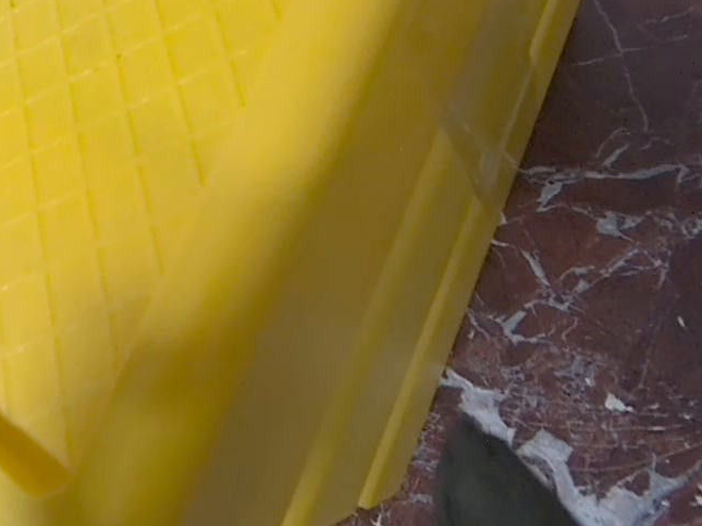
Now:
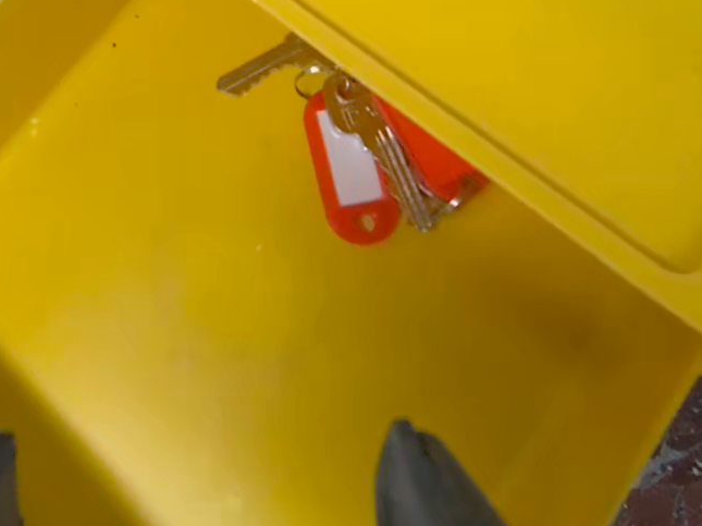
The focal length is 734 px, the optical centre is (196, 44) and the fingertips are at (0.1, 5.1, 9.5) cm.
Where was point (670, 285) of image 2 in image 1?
[33, 512]
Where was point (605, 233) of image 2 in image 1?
out of view
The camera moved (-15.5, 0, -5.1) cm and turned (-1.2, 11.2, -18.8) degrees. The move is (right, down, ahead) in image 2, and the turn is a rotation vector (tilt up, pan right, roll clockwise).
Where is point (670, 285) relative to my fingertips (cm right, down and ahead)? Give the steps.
Match in image 1: (33, 512)
Lens distortion: small
Corrected for the turn = (33, 512) rotated by (1.2, -11.2, 18.8) degrees = (-276, 423)
Shift in x = -276 - 670 = -946 px
Pixels from centre = -276 - 196 = -472 px
Depth = (focal length * move right - pixels from centre * move ahead) / shift = (734 * (-15.5) - (-472) * (-5.1)) / (-946) = (-11377 - 2407.2) / (-946) = -13784.2 / (-946) = 14.6 cm
Right of the camera: about 9.5 cm
Down from the camera: about 4.5 cm
Offset = (right, down, depth) - fingertips = (9.5, 4.5, 14.6) - (0.1, 5.1, 9.5) = (9.4, -0.6, 5.1) cm
Between the fingers? no
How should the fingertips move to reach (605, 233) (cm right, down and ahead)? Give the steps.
Match in image 1: out of view, so can't triangulate
Depth by eye: about 15.3 cm
Right of the camera: about 8.5 cm
Down from the camera: about 3.7 cm
Offset = (right, down, depth) - fingertips = (8.5, 3.7, 15.3) - (0.1, 5.1, 9.5) = (8.4, -1.4, 5.8) cm
Between the fingers? no
